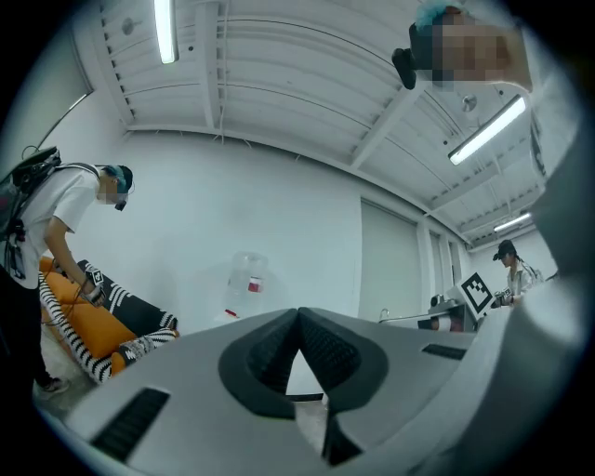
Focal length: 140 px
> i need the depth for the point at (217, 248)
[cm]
About 117 cm.
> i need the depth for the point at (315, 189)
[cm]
About 166 cm.
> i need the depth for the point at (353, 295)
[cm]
About 136 cm.
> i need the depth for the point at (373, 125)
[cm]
About 127 cm.
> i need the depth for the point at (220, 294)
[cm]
About 106 cm.
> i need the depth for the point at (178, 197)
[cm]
About 121 cm.
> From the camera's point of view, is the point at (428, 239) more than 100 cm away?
Yes.
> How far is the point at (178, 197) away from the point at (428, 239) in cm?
About 396 cm.
